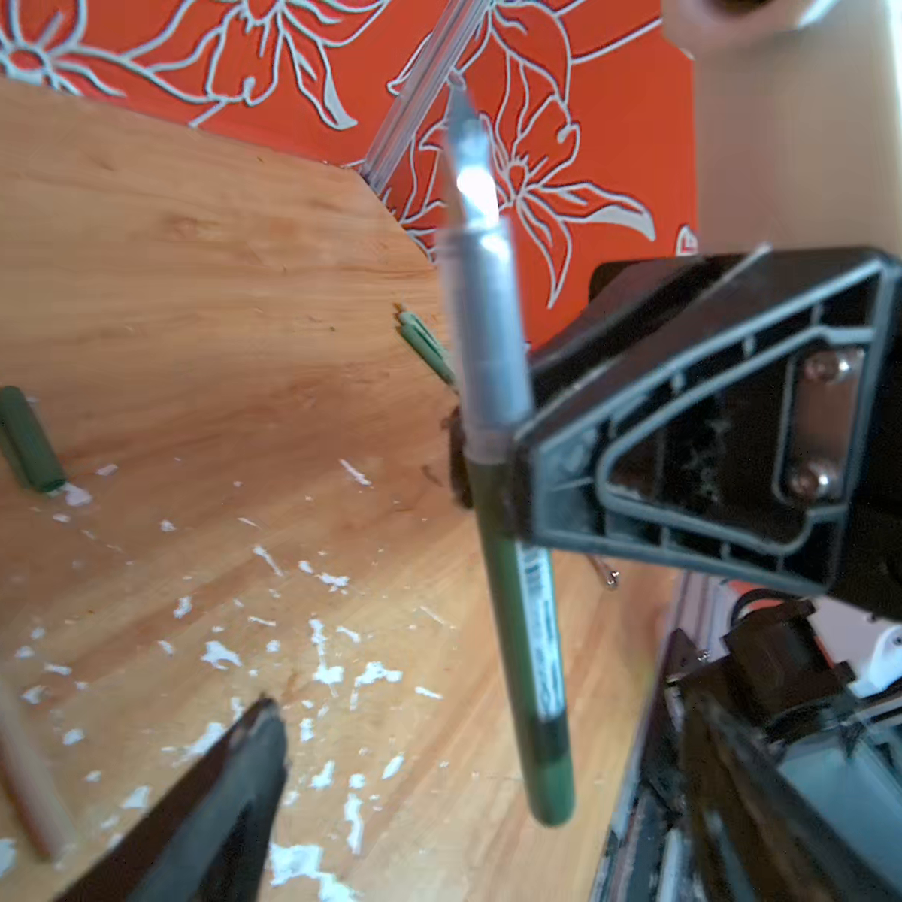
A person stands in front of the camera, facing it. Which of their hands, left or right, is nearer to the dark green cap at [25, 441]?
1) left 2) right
2
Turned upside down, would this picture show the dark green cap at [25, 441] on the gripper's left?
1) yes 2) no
2
